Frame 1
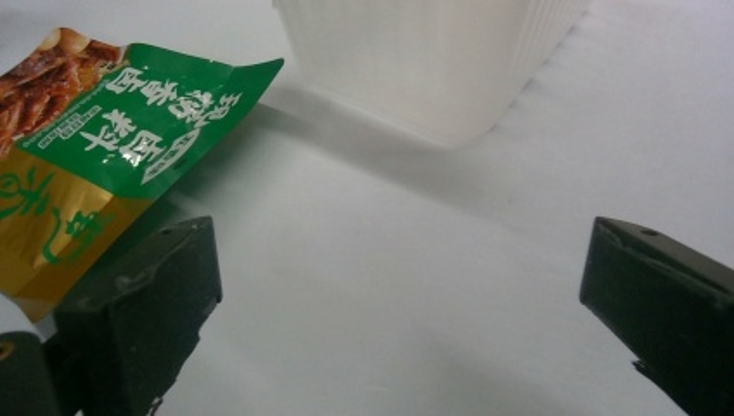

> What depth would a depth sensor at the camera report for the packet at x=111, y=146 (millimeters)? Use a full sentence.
The camera sees the packet at x=111, y=146 at a depth of 205 millimetres.
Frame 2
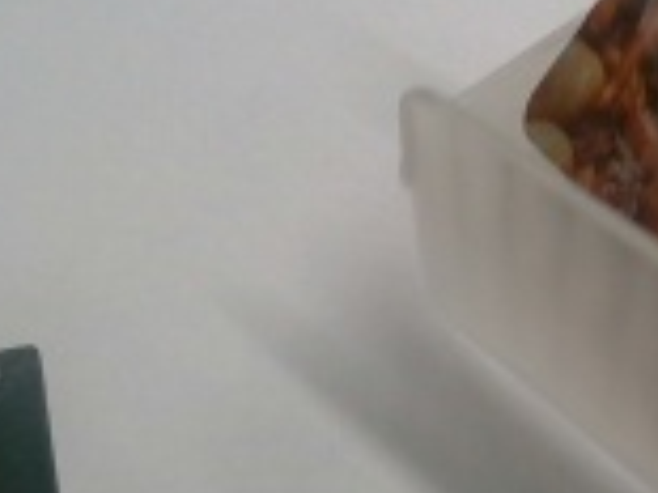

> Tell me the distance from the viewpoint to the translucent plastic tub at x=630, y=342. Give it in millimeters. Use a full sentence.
The translucent plastic tub at x=630, y=342 sits 188 millimetres from the camera.
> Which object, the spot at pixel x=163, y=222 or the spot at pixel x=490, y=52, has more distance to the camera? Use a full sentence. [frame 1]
Of the pair the spot at pixel x=163, y=222 and the spot at pixel x=490, y=52, the one farther out is the spot at pixel x=163, y=222.
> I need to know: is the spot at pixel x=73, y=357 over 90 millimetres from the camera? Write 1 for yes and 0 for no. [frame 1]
0
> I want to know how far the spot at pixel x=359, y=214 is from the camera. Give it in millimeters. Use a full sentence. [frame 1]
The distance from the camera to the spot at pixel x=359, y=214 is 180 millimetres.
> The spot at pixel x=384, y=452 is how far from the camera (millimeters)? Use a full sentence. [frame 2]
The estimated depth of the spot at pixel x=384, y=452 from the camera is 233 millimetres.
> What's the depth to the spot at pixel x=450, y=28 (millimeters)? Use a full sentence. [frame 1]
The spot at pixel x=450, y=28 has a depth from the camera of 151 millimetres.
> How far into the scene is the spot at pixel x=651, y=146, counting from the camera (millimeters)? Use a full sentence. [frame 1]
The spot at pixel x=651, y=146 is at a depth of 187 millimetres.
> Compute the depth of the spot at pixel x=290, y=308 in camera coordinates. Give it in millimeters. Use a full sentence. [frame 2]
From the lens, the spot at pixel x=290, y=308 is about 268 millimetres away.
